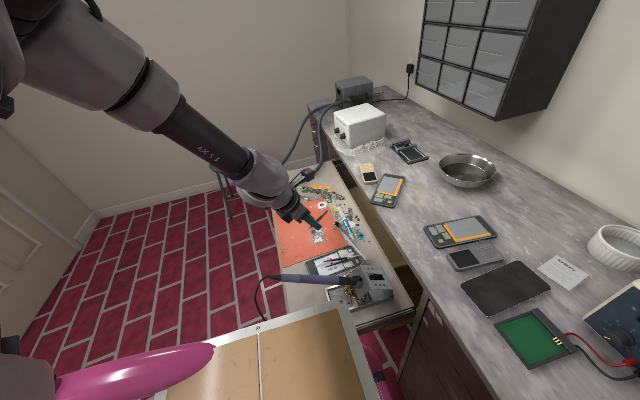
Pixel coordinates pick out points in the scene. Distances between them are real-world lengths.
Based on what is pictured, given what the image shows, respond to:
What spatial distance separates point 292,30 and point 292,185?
65.13 inches

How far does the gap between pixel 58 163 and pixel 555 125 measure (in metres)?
2.948

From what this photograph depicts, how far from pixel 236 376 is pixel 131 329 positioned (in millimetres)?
1585

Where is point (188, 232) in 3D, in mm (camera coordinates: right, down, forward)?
(-1069, 264, 1931)

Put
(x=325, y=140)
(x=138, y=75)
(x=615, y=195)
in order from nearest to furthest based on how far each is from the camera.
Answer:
(x=138, y=75) < (x=615, y=195) < (x=325, y=140)

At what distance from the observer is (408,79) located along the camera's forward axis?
47.06 inches

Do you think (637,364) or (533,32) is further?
(533,32)

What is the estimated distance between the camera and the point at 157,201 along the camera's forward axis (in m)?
2.255

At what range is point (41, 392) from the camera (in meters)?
0.069

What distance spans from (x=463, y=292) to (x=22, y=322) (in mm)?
2400

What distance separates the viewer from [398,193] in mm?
717

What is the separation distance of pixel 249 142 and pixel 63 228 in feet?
5.207

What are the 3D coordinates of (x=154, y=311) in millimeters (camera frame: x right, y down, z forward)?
(-1010, 680, 1450)

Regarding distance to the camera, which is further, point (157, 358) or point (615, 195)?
point (615, 195)

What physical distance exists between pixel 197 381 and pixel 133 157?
2.265 metres

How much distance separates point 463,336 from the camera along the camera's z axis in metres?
0.427

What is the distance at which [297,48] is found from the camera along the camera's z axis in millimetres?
1777

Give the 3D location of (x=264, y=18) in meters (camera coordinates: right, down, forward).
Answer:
(-0.379, -1.238, 1.621)

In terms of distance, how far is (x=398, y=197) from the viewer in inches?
27.95

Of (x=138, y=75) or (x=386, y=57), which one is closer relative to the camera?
(x=138, y=75)

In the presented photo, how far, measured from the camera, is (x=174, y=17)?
1.508 metres

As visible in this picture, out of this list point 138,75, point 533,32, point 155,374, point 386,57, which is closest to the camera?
point 138,75

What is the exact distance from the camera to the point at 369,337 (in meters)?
1.190
